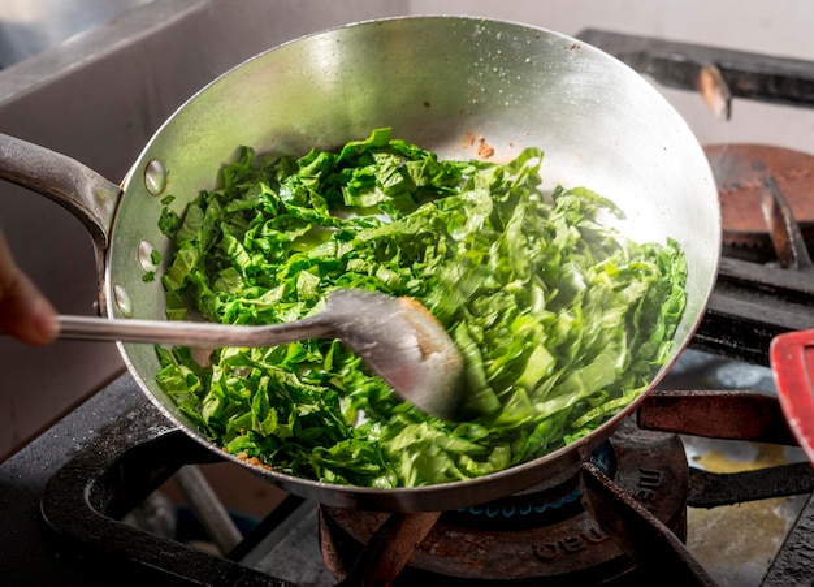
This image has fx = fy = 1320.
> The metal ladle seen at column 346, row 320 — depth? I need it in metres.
Depth: 0.595 m.
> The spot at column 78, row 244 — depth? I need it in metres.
Depth: 0.878 m.
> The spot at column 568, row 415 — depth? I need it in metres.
Depth: 0.643 m.
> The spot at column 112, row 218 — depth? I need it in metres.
Depth: 0.658 m.
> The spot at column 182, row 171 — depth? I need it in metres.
Depth: 0.731 m.
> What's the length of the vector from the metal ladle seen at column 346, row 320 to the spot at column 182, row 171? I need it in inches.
The distance is about 7.3 in.
